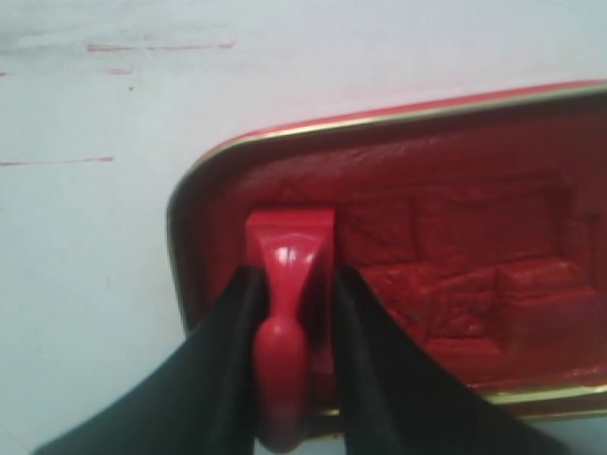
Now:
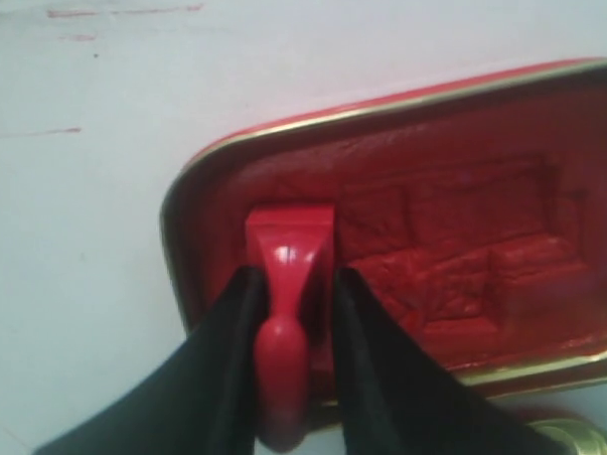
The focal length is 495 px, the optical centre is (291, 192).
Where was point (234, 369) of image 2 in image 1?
on the gripper
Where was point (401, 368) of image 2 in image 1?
on the gripper
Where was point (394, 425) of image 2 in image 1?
on the gripper
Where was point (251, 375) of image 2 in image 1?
on the gripper
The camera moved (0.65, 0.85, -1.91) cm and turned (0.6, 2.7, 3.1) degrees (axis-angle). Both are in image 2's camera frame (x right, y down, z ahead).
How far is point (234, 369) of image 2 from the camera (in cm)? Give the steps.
In image 1: it moves with the camera, so can't triangulate
Depth: about 7.8 cm
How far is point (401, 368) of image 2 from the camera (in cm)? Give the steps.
In image 1: it moves with the camera, so can't triangulate
Depth: about 7.5 cm
